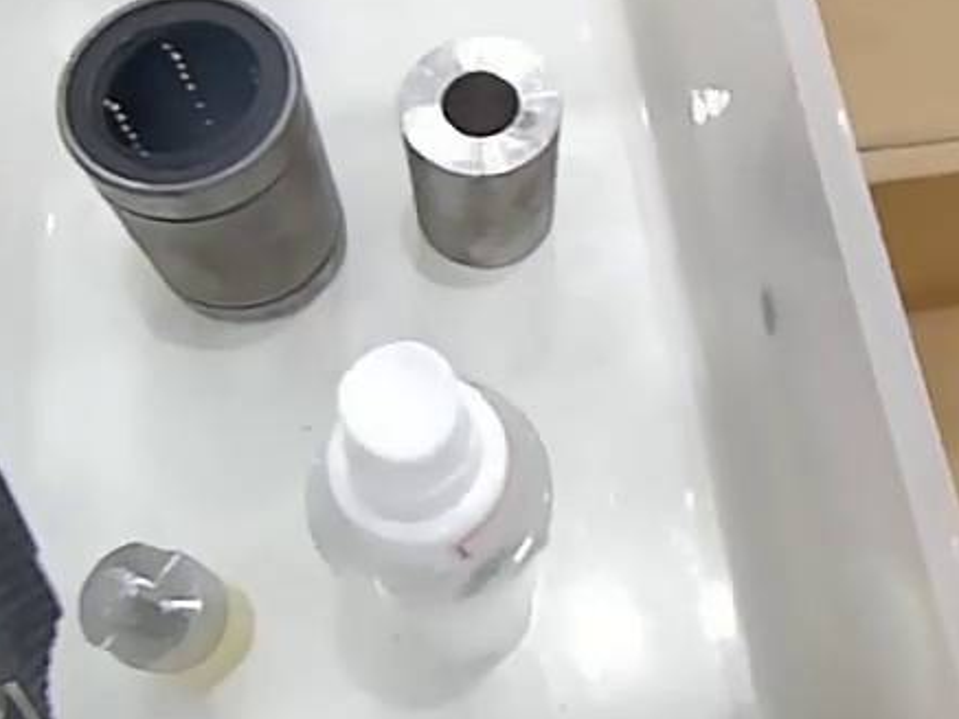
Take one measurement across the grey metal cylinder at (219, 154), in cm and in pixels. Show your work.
Actual span ≈ 4.7 cm
Opposite edges: (98, 192), (314, 126)
Span in pixels = √((314 − 98)² + (192 − 126)²) = 226 px
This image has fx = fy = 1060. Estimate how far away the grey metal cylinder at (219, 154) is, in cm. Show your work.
Depth = focal length × actual span / span in pixels = 1060 × 4.7 / 226 = 22.0 cm
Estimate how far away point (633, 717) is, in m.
0.25
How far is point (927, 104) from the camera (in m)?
0.31
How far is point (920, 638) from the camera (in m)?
0.17
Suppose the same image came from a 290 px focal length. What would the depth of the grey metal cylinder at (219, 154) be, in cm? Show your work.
Depth = focal length × actual span / span in pixels = 290 × 4.7 / 226 = 6.0 cm
